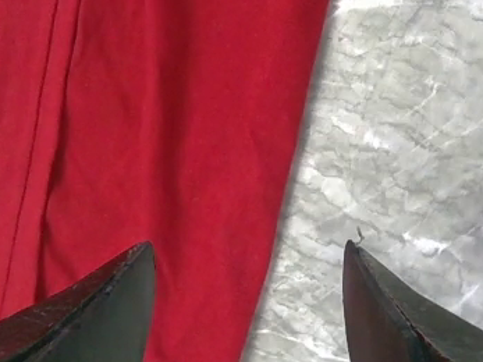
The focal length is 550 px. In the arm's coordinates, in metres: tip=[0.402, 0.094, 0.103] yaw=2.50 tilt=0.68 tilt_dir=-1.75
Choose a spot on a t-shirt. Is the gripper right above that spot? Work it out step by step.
T-shirt: at (157, 67)
Going straight down, the gripper lands at: (328, 179)
Error right in the image ≈ -0.071 m
Error up in the image ≈ 0.045 m
Image right, in the arm's axes = (cos(yaw), sin(yaw)) = (cos(2.50), sin(2.50)) = (-0.801, 0.598)
Image up, in the arm's axes = (-sin(yaw), cos(yaw)) = (-0.598, -0.801)
Move = error right · image right + error up · image up = -0.071 · (-0.801, 0.598) + 0.045 · (-0.598, -0.801) = (0.030, -0.079) m
New position = tip + move = (0.402, 0.094) + (0.030, -0.079) = (0.432, 0.015) m
Length of the move = √(0.030² + (-0.079)²) = 0.085 m
Lined up (within 0.02 m)? 0.085 ≥ 0.02, so no
